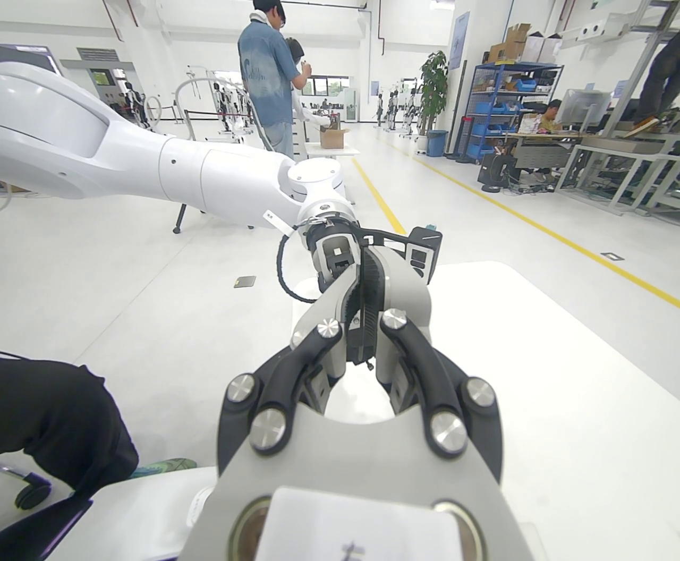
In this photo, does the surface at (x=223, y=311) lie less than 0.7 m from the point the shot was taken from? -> no
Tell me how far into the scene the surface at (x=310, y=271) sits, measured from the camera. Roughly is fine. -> 1.8 m
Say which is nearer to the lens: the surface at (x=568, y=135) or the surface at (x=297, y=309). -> the surface at (x=297, y=309)
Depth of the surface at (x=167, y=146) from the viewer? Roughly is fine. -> 0.3 m
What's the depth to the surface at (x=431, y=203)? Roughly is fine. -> 2.9 m
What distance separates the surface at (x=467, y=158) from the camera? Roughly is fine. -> 4.6 m
